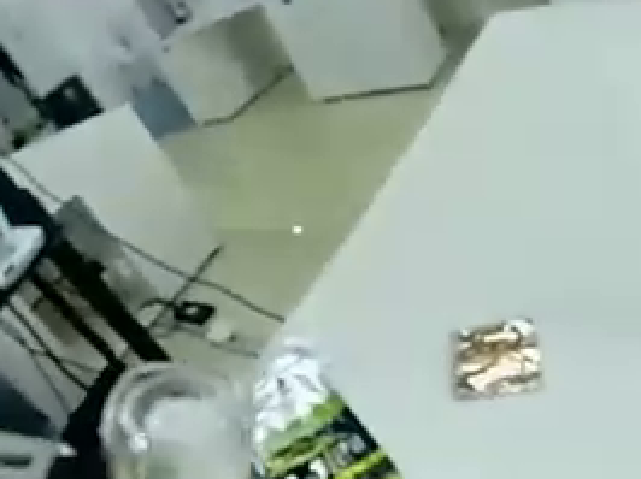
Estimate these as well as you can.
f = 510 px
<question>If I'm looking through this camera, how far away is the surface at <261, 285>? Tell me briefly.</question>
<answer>Depth: 1.88 m.</answer>
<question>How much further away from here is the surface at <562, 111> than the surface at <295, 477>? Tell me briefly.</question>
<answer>Around 0.23 m, I think.</answer>
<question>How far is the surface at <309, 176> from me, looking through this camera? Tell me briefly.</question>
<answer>The surface at <309, 176> sits about 2.41 m away.</answer>
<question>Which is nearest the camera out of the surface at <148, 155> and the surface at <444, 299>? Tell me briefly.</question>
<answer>The surface at <444, 299>, by the look of it.</answer>
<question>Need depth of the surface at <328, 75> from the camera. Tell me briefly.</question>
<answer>About 2.91 m.</answer>
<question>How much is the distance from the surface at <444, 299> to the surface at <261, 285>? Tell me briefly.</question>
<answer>Around 1.53 m, point to point.</answer>
